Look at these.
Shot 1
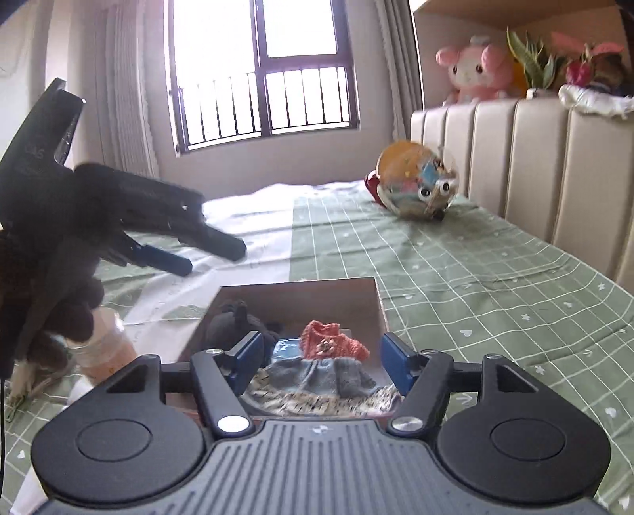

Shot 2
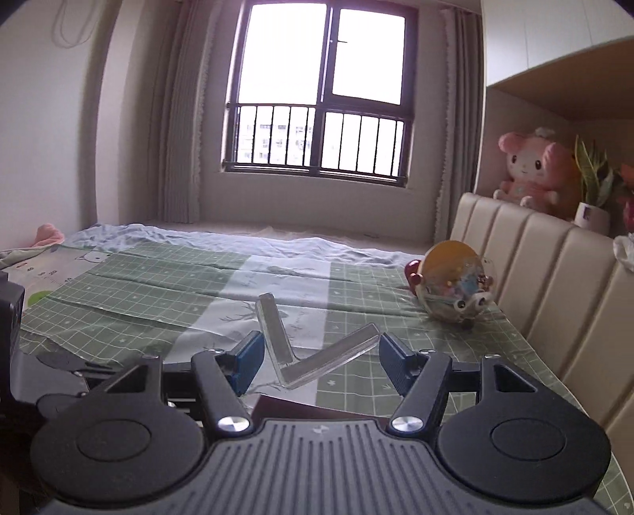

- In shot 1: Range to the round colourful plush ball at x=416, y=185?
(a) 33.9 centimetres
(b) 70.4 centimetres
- (b)
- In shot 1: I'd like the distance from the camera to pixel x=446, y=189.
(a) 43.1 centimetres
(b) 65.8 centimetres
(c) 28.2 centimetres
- (b)
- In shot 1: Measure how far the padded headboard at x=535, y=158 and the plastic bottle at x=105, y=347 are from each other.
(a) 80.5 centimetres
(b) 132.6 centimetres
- (a)
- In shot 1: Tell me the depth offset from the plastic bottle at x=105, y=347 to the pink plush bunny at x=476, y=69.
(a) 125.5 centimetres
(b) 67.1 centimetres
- (b)
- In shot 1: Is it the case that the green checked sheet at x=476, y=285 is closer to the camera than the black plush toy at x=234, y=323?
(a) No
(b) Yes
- (a)
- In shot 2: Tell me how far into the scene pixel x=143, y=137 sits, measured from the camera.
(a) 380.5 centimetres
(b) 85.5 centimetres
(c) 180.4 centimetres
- (c)
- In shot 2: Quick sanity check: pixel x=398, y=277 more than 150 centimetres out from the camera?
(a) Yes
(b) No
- (b)
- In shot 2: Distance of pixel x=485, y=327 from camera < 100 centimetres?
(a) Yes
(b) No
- (a)
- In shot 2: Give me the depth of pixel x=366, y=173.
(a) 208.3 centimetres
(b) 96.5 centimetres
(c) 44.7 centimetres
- (a)
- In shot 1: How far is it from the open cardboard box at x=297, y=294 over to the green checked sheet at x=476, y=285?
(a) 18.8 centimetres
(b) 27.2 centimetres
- (b)
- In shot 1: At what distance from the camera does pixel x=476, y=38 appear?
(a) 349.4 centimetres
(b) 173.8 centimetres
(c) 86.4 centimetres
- (c)
